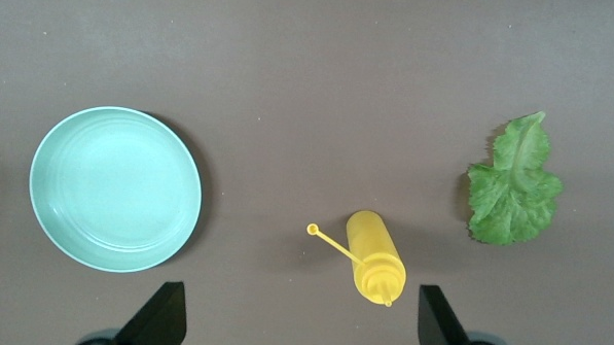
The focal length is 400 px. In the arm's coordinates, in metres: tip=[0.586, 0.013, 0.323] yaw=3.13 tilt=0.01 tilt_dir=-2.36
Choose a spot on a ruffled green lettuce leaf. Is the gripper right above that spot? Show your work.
Ruffled green lettuce leaf: pixel (515, 183)
Going straight down, the gripper lands at: (317, 169)
Offset right in the picture ≈ 0.238 m
Offset up in the picture ≈ -0.017 m
Picture right, in the arm's axes = (cos(yaw), sin(yaw)) = (cos(3.13), sin(3.13)) = (-1.000, 0.012)
Picture up, in the arm's axes = (-sin(yaw), cos(yaw)) = (-0.012, -1.000)
Move = offset right * picture right + offset up * picture up = 0.238 * (-1.000, 0.012) + (-0.017) * (-0.012, -1.000) = (-0.238, 0.020) m
Target = tip + move = (0.586, 0.013) + (-0.238, 0.020) = (0.348, 0.033) m
Length of the move = sqrt((-0.238)^2 + 0.020^2) = 0.239 m
Lined up (within 0.02 m)? 0.239 >= 0.02, so no
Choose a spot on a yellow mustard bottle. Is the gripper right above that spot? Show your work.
Yellow mustard bottle: pixel (373, 255)
Going straight down, the gripper lands at: (317, 169)
Offset right in the picture ≈ 0.053 m
Offset up in the picture ≈ -0.059 m
Picture right, in the arm's axes = (cos(yaw), sin(yaw)) = (cos(3.13), sin(3.13)) = (-1.000, 0.012)
Picture up, in the arm's axes = (-sin(yaw), cos(yaw)) = (-0.012, -1.000)
Move = offset right * picture right + offset up * picture up = 0.053 * (-1.000, 0.012) + (-0.059) * (-0.012, -1.000) = (-0.052, 0.060) m
Target = tip + move = (0.586, 0.013) + (-0.052, 0.060) = (0.534, 0.073) m
Length of the move = sqrt((-0.052)^2 + 0.060^2) = 0.079 m
Lined up (within 0.02 m)? 0.079 >= 0.02, so no
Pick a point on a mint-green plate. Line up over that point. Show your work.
Mint-green plate: pixel (112, 190)
Going straight down, the gripper lands at: (317, 169)
Offset right in the picture ≈ -0.250 m
Offset up in the picture ≈ -0.021 m
Picture right, in the arm's axes = (cos(yaw), sin(yaw)) = (cos(3.13), sin(3.13)) = (-1.000, 0.012)
Picture up, in the arm's axes = (-sin(yaw), cos(yaw)) = (-0.012, -1.000)
Move = offset right * picture right + offset up * picture up = -0.250 * (-1.000, 0.012) + (-0.021) * (-0.012, -1.000) = (0.250, 0.018) m
Target = tip + move = (0.586, 0.013) + (0.250, 0.018) = (0.836, 0.031) m
Length of the move = sqrt(0.250^2 + 0.018^2) = 0.251 m
Already lined up (within 0.02 m)? 0.251 >= 0.02, so no
